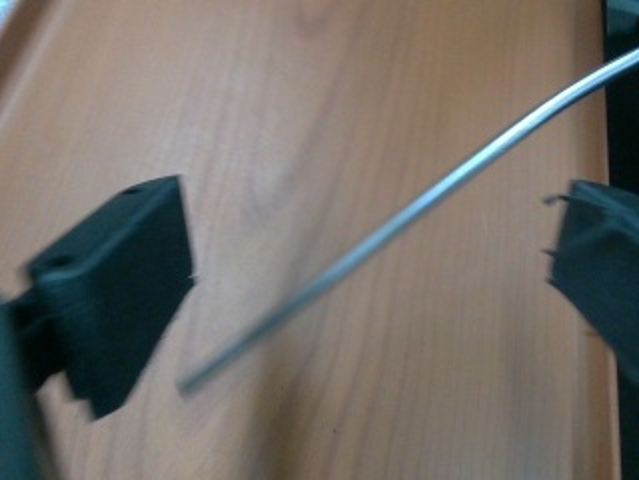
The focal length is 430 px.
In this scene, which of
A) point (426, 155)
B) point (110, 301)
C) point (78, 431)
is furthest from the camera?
point (426, 155)

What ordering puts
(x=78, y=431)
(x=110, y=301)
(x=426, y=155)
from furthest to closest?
1. (x=426, y=155)
2. (x=78, y=431)
3. (x=110, y=301)

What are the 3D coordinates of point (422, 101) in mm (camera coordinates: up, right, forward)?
(63, 47, 195)

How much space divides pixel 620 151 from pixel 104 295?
0.21 metres

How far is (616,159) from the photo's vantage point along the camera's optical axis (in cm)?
18.5

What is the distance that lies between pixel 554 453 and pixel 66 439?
16.7 centimetres

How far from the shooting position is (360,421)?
15.0cm

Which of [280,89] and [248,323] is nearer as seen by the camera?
[248,323]

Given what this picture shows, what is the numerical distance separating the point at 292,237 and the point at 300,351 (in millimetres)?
44

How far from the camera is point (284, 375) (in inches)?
6.08

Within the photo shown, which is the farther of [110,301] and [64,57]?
[64,57]

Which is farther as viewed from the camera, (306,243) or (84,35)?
(84,35)

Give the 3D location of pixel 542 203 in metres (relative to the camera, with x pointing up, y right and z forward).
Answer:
(0.016, 0.096, 0.182)

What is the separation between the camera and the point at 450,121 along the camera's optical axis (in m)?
0.19

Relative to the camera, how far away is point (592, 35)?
212 mm

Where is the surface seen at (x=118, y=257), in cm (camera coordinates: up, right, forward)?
(-0.3, -3.1, 6.8)

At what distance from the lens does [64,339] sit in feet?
0.21

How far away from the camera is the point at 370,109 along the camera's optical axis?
0.631 feet

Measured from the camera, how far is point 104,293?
6.5 cm

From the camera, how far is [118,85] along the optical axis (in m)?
0.19

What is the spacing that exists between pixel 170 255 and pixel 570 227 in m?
0.08

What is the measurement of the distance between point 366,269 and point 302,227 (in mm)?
30

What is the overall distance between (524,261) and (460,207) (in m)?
0.03
